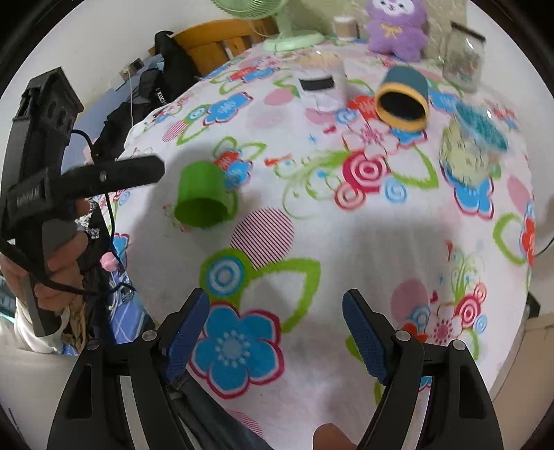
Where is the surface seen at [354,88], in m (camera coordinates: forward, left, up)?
(0.252, -0.120, 0.226)

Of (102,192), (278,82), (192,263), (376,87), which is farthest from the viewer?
(278,82)

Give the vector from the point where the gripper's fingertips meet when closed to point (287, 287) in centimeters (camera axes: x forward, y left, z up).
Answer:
(4.2, -0.9, -0.5)

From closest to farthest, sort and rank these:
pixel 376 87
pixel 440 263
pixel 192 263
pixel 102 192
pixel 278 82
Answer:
pixel 102 192 < pixel 440 263 < pixel 192 263 < pixel 376 87 < pixel 278 82

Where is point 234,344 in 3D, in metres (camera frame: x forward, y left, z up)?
(0.163, 0.035, -0.091)

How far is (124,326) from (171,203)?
64.3 cm

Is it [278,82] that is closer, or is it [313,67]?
[313,67]

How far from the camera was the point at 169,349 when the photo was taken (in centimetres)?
6.4

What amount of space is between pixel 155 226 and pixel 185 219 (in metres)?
0.082

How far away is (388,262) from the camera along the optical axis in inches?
6.13

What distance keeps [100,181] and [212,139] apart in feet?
0.726

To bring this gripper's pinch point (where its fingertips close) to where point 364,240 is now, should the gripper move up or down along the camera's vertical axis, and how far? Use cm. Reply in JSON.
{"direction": "up", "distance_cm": 3.3}

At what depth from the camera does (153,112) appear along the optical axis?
593 millimetres

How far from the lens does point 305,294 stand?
6.51 inches

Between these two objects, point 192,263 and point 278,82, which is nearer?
point 192,263

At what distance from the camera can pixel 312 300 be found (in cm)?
16.2

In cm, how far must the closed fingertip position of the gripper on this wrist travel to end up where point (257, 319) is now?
5.2

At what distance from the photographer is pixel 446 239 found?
146 mm

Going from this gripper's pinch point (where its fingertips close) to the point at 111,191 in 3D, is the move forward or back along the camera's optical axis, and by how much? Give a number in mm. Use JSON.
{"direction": "back", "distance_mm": 34}

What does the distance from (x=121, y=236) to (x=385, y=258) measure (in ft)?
1.089

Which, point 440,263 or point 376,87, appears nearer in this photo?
point 440,263

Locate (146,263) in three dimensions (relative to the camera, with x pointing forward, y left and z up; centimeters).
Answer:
(22.2, 15.4, -3.3)

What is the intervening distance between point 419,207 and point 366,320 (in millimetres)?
139

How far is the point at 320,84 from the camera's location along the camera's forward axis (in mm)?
200

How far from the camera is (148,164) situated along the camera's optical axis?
0.106 metres

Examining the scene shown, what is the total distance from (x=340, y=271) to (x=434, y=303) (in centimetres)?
8.7

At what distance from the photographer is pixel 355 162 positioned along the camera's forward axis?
19.9 cm
